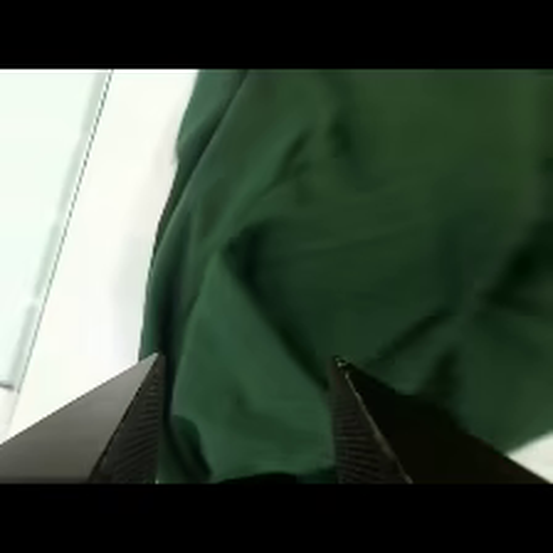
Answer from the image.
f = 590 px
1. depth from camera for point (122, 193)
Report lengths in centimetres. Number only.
31.5
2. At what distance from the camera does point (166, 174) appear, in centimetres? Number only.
31.5
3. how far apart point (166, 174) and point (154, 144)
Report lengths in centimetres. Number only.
1.8
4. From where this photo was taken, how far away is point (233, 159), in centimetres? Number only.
29.3
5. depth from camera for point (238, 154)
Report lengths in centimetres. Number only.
29.3
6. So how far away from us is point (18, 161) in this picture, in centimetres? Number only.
32.4
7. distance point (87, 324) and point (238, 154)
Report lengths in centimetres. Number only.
11.7
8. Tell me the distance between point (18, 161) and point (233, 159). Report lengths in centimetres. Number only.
12.3
